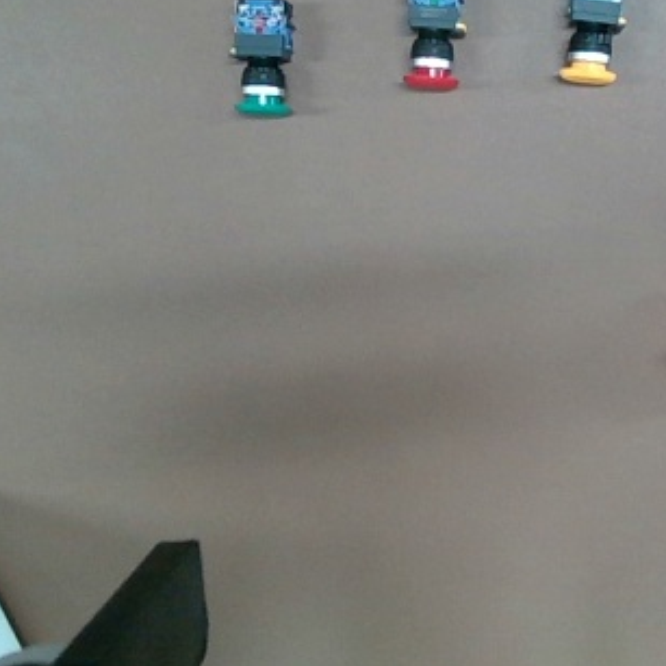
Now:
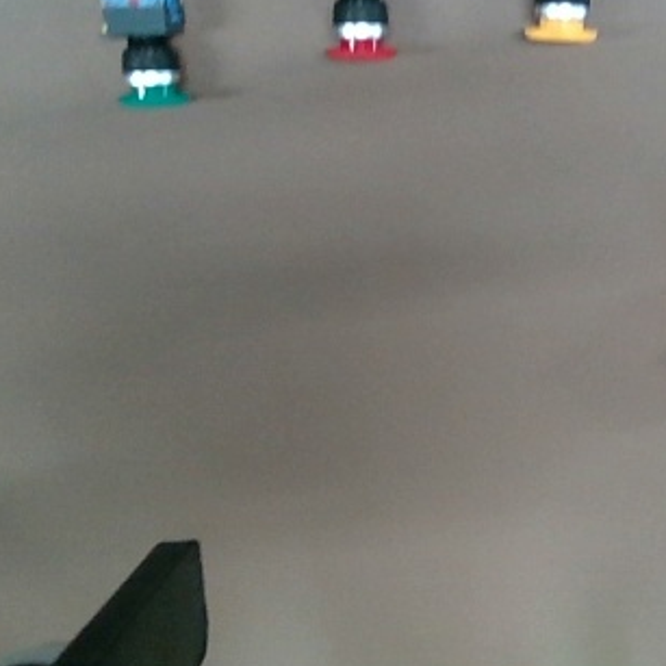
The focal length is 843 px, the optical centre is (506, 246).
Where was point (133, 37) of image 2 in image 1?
[253, 59]
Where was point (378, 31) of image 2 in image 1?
[445, 65]
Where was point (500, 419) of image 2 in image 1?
[518, 407]
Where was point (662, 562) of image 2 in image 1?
[656, 555]
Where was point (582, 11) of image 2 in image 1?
[605, 58]
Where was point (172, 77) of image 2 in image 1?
[279, 92]
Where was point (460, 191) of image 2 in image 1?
[499, 202]
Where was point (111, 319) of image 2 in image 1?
[196, 298]
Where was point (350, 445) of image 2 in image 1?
[386, 425]
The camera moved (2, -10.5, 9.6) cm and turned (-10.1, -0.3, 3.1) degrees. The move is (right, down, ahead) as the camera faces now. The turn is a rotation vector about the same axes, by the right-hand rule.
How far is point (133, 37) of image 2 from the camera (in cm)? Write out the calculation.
Match in image 1: (253, 59)
Lens distortion: small
Without the rotation = (253, 59) rotated by (10.1, 0.3, -3.1) degrees = (229, -89)
Shift in y = -89 - 37 = -126 px
Pixels from centre = -89 - 246 = -335 px
Depth = (focal length × move down - pixels from centre × move ahead) / shift = (843 × (-10.5) - (-335) × 9.6) / (-126) = (-8851.5 - (-3216)) / (-126) = -5635.5 / (-126) = 44.7 cm
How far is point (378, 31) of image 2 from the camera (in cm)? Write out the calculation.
Match in image 1: (445, 65)
Lens distortion: small
Without the rotation = (445, 65) rotated by (10.1, 0.3, -3.1) degrees = (432, -94)
Shift in y = -94 - 31 = -125 px
Pixels from centre = -94 - 246 = -340 px
Depth = (focal length × move down - pixels from centre × move ahead) / shift = (843 × (-10.5) - (-340) × 9.6) / (-125) = (-8851.5 - (-3264)) / (-125) = -5587.5 / (-125) = 44.7 cm
